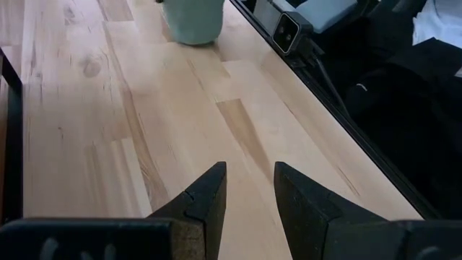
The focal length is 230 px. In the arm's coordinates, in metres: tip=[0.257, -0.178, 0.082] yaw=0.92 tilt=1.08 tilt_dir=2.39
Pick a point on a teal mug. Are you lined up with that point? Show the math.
Teal mug: at (193, 15)
Going straight down, the gripper lands at: (225, 237)
Offset right in the picture ≈ -0.052 m
Offset up in the picture ≈ 0.232 m
Picture right, in the arm's axes = (cos(yaw), sin(yaw)) = (cos(0.92), sin(0.92)) = (0.606, 0.796)
Picture up, in the arm's axes = (-sin(yaw), cos(yaw)) = (-0.796, 0.606)
Move = offset right · picture right + offset up · picture up = -0.052 · (0.606, 0.796) + 0.232 · (-0.796, 0.606) = (-0.216, 0.099) m
Goal = tip + move = (0.257, -0.178) + (-0.216, 0.099) = (0.041, -0.079) m
Distance to move = √((-0.216)² + 0.099²) = 0.238 m
Lined up (within 0.02 m)? 0.238 ≥ 0.02, so no
